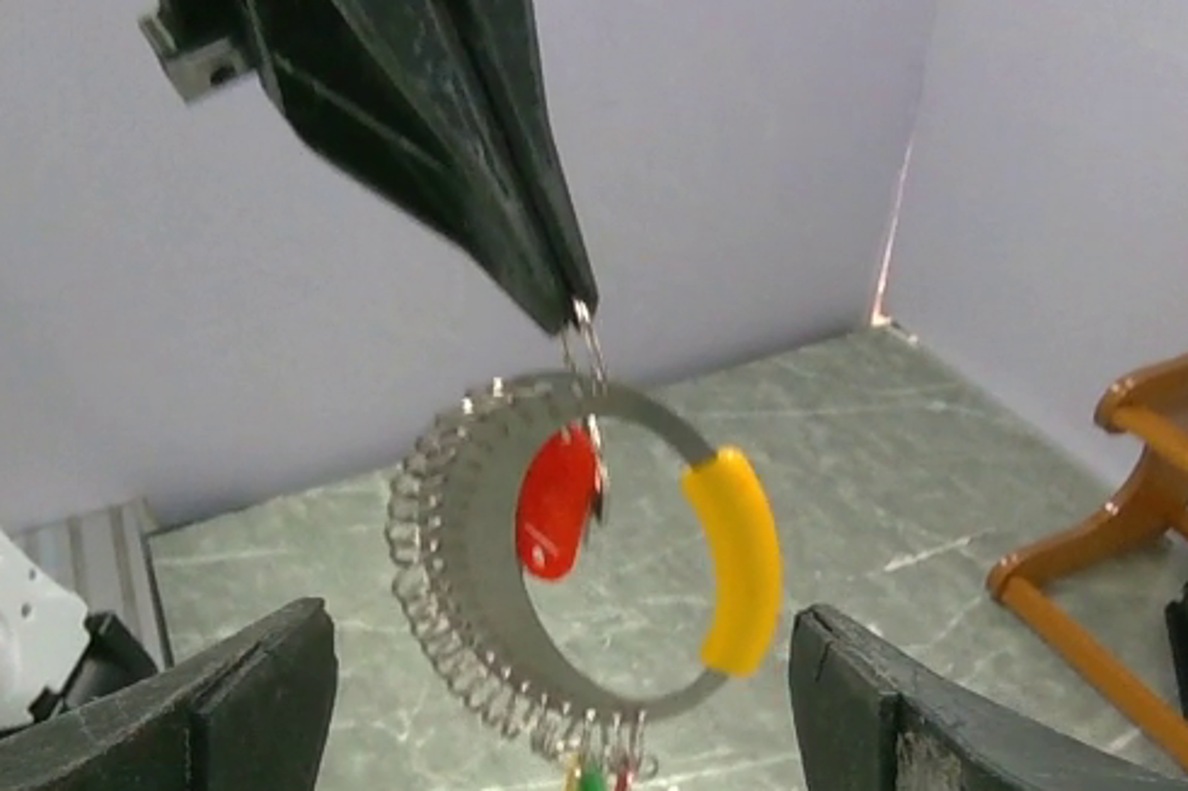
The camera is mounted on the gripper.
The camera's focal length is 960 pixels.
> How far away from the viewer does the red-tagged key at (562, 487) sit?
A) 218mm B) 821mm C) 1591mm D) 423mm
A
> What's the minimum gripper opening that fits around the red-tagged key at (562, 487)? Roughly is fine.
17mm
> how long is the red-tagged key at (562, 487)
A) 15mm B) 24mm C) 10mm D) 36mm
D
